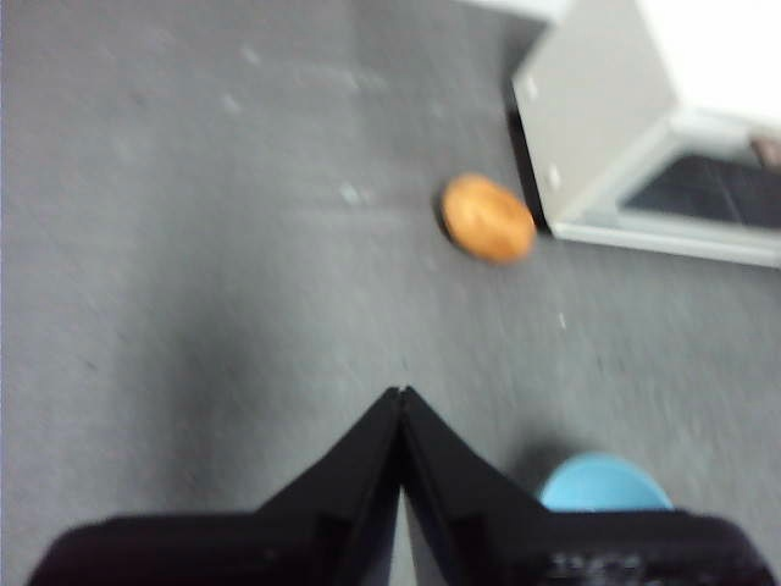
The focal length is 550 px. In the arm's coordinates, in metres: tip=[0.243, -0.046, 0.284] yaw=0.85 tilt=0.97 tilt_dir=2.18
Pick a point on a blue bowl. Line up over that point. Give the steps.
Blue bowl: at (592, 482)
Spot straight below the gripper: (257, 573)
Error right in the picture ≈ 0.231 m
Error up in the picture ≈ 0.064 m
Picture right, in the arm's axes = (cos(yaw), sin(yaw)) = (cos(0.85), sin(0.85)) = (0.660, 0.751)
Picture up, in the arm's axes = (-sin(yaw), cos(yaw)) = (-0.751, 0.660)
Move = error right · picture right + error up · picture up = 0.231 · (0.660, 0.751) + 0.064 · (-0.751, 0.660) = (0.104, 0.216) m
Target = tip + move = (0.243, -0.046) + (0.104, 0.216) = (0.347, 0.170) m
Length of the move = √(0.104² + 0.216²) = 0.240 m
Lined up to begin with (within 0.02 m)? 0.240 ≥ 0.02, so no
